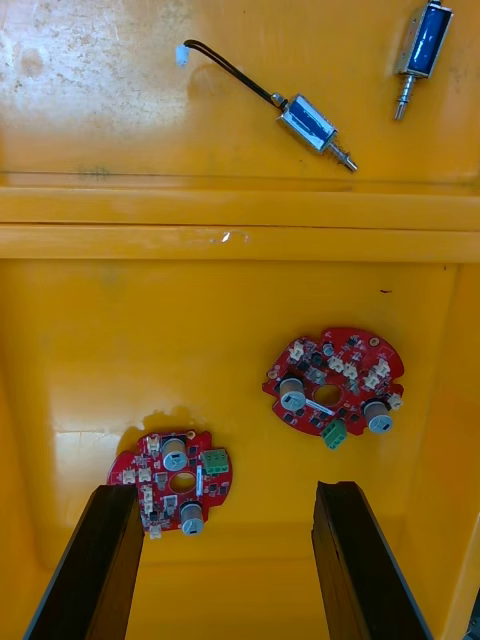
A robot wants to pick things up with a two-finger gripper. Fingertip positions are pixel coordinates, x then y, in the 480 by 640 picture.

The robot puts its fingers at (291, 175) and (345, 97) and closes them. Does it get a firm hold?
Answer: Yes

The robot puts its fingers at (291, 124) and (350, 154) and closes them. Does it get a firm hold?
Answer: No

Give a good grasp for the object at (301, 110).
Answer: [[299, 167], [343, 111]]

